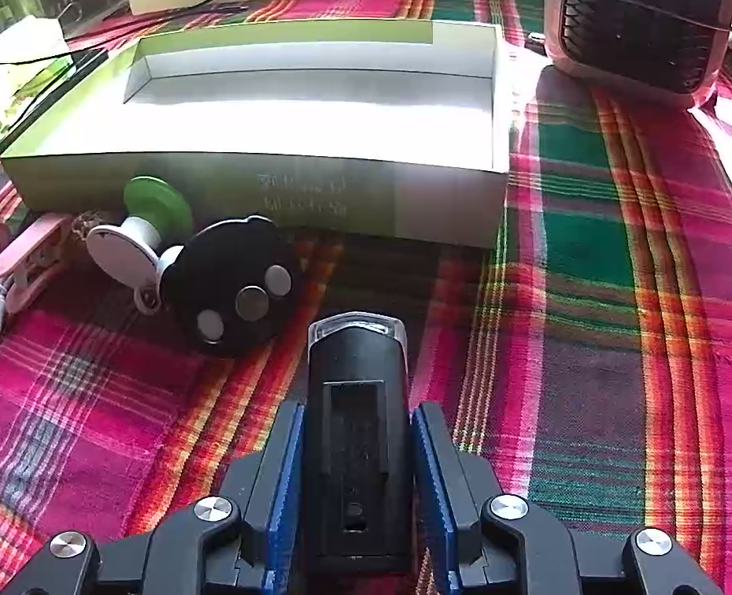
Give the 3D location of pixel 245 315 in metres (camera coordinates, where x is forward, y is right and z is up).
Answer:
(0.143, -0.036, -0.006)

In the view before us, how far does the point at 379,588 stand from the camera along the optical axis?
0.107 metres

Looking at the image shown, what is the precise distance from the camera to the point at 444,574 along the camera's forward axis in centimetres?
7.3

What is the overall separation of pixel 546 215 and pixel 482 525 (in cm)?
14.4

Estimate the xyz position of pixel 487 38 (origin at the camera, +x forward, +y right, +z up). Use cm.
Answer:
(24.2, 7.0, 14.7)

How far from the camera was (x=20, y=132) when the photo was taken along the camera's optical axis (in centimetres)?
27.9

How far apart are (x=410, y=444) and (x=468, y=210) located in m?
0.088

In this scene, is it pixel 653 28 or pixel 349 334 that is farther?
pixel 653 28

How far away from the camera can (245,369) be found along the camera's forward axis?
0.499ft

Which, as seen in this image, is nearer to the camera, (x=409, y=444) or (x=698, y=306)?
(x=409, y=444)

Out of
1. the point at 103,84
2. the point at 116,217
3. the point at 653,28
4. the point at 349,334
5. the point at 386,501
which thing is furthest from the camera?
the point at 103,84

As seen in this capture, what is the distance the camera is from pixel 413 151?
217mm

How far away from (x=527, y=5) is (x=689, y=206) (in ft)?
0.978

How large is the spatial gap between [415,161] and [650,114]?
19.2cm

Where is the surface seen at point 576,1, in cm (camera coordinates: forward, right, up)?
(22.5, 12.4, 17.2)

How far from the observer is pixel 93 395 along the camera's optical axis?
0.147 metres

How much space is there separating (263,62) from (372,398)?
0.254 m

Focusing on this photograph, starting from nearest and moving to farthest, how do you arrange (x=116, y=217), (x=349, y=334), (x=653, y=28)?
(x=349, y=334)
(x=116, y=217)
(x=653, y=28)

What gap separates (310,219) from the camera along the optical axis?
0.184 m

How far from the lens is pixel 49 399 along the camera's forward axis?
0.145 meters

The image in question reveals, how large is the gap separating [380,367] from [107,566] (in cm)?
7.8

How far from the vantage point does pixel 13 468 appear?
127 millimetres

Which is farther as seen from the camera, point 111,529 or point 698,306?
point 698,306
